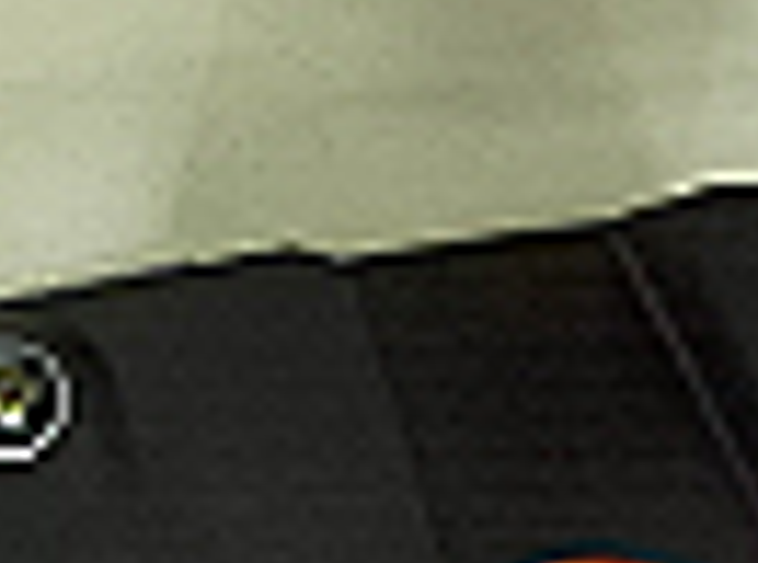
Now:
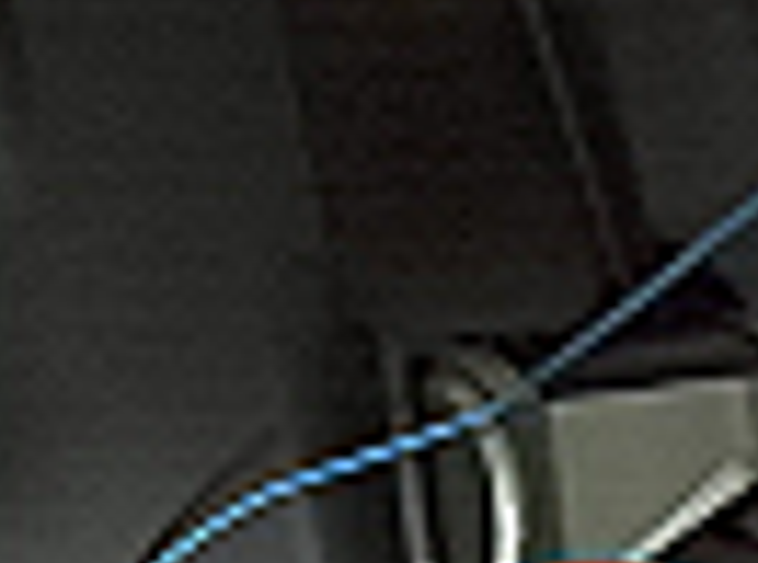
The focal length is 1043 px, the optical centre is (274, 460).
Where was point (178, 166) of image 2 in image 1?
[290, 536]
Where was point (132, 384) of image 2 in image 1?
out of view
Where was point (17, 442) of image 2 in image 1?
out of view
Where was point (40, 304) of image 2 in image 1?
out of view
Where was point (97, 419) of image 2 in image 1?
out of view
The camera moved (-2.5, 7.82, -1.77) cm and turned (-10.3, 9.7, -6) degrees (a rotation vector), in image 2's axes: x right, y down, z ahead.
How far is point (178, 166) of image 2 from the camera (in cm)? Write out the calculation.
Match in image 1: (290, 536)
Lens distortion: small
With the camera's turn undone = (290, 536) rotated by (10.3, -9.7, 6) degrees = (114, 339)
Shift in y = 339 - 166 = 173 px
Pixels from centre = 339 - 460 = -121 px
Depth = (focal length * move down - pixels from centre * move ahead) / shift = (1043 * 7.82 - (-121) * (-1.77)) / 173 = (8156.26 - 214.17) / 173 = 7942.09 / 173 = 45.9 cm
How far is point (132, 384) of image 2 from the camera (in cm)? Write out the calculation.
Match in image 1: out of view, so can't triangulate
Estimated depth ~ 43.8 cm
